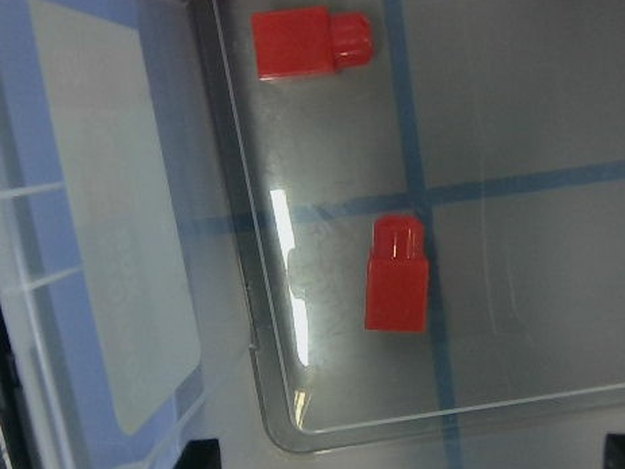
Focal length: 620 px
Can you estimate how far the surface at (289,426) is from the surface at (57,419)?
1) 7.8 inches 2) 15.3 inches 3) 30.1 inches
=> 1
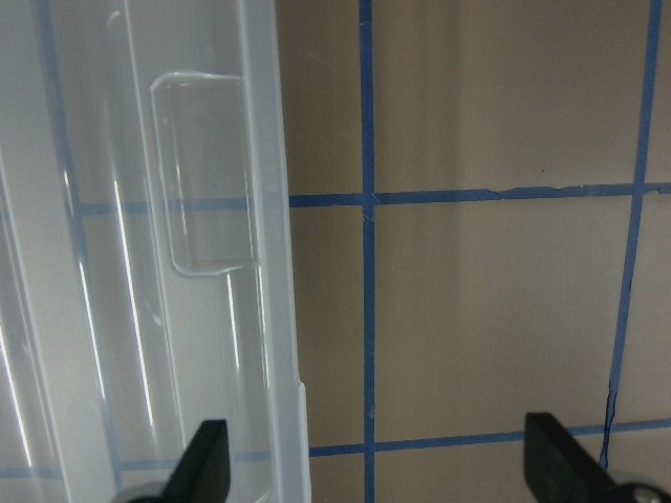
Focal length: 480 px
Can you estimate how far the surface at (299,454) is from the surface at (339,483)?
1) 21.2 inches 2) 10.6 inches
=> 2
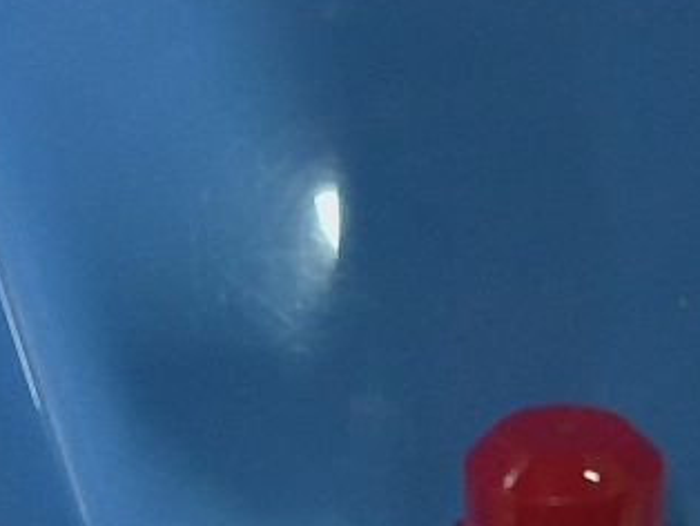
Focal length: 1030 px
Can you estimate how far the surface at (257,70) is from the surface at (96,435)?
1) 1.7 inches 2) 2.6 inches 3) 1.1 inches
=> 2
